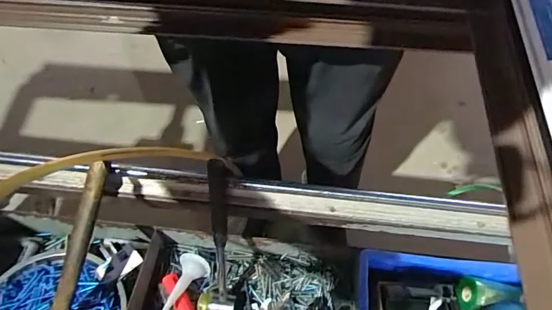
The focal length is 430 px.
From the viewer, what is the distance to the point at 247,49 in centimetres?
68.9

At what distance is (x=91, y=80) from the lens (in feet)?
5.335

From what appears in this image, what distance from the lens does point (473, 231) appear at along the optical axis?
1.834 ft

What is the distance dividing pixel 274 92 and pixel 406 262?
0.415 meters

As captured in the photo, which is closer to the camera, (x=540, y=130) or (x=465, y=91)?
(x=540, y=130)

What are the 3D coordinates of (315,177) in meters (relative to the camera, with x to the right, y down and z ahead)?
(0.088, 0.050, 0.933)

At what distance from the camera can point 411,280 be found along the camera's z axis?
65.4cm

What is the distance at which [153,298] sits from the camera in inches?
27.39

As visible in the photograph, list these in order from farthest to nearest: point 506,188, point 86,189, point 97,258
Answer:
point 97,258
point 86,189
point 506,188

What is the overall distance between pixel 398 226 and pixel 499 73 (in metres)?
0.256

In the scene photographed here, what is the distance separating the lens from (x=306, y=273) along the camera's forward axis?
2.333ft

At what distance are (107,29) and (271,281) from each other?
44.0cm

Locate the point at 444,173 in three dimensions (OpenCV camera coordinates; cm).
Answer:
(55.2, 6.1, 136.8)

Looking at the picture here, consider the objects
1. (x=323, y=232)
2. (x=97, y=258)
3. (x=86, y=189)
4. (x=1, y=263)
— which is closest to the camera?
(x=86, y=189)

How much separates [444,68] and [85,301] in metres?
1.319

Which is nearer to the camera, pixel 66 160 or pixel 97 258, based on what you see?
pixel 66 160

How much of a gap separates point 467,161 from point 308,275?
0.903 metres

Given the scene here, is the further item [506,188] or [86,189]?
[86,189]

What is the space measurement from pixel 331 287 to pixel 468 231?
0.250m

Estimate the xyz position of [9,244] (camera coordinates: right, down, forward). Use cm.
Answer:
(-48.3, 16.5, 80.1)

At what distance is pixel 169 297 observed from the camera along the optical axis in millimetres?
658

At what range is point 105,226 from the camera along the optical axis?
73.4cm

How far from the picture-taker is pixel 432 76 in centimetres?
148.2
